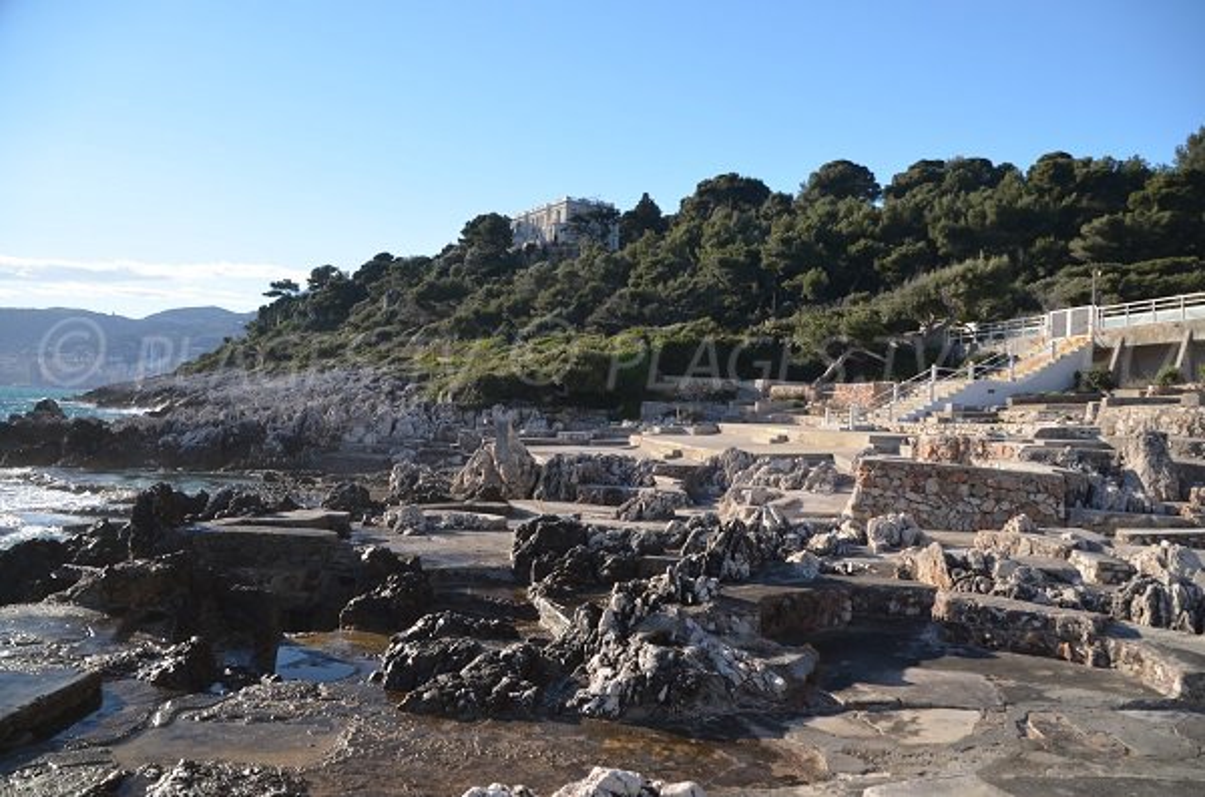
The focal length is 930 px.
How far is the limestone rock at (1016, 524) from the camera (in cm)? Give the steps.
Edge pixels: (1001, 528), (1037, 527)
Physical span ≈ 36.5 cm
Span in the image = √((1037 - 1001)² + (528 - 527)²) = 36 px
Depth = focal length × physical span / span in the image = 930 × 36.5 / 36 = 942.9 cm
